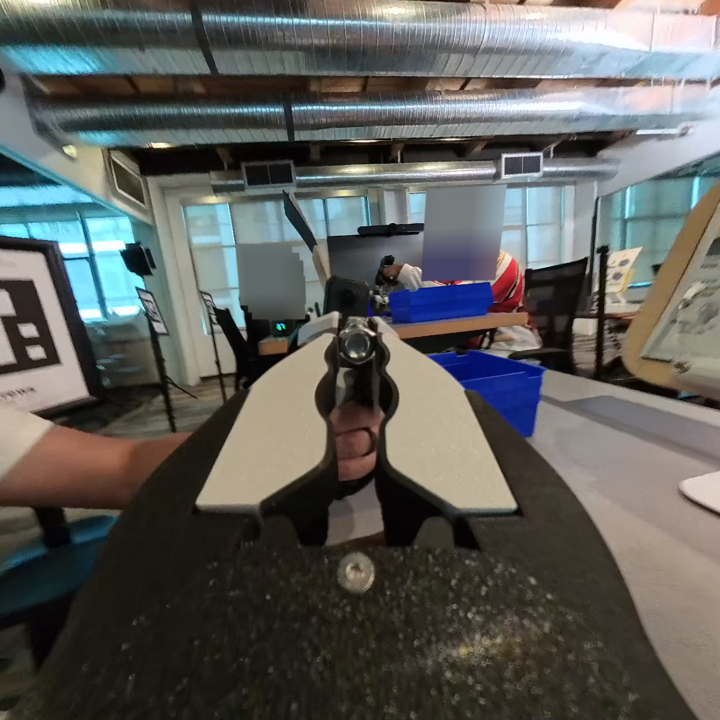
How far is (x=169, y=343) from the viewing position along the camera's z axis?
4464 millimetres

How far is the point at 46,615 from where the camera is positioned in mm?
305

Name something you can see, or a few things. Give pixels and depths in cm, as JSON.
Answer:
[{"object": "grey table", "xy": [609, 489], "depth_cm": 31.8}, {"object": "bright hex nut", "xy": [355, 344], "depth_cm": 14.3}]

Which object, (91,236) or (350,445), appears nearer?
(350,445)

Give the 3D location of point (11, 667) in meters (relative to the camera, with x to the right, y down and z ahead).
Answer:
(-1.092, 0.965, 0.947)

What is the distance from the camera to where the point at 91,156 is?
3.301 m

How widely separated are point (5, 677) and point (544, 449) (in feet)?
5.429

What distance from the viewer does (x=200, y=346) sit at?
15.611 ft

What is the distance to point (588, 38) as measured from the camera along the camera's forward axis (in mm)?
2487

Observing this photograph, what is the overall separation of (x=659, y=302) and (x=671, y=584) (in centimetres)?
26.1

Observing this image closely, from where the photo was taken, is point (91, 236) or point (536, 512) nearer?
point (536, 512)

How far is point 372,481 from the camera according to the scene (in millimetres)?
376

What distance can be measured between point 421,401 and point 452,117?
13.248 ft

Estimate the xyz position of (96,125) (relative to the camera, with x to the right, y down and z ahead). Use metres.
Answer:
(-2.352, -2.089, 2.727)

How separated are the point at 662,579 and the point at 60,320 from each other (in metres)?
0.861

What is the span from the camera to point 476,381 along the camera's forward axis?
0.402 m

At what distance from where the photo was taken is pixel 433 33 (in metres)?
2.286

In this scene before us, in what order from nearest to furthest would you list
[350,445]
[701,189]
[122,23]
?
1. [350,445]
2. [122,23]
3. [701,189]
